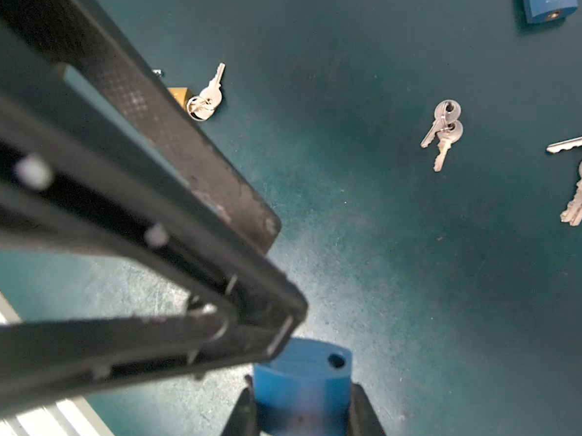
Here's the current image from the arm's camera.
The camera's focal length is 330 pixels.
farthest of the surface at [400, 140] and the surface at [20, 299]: surface at [20, 299]
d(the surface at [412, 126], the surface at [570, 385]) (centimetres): 16.3
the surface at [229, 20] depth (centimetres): 23.0
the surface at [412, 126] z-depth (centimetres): 20.2
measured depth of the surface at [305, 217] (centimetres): 21.2
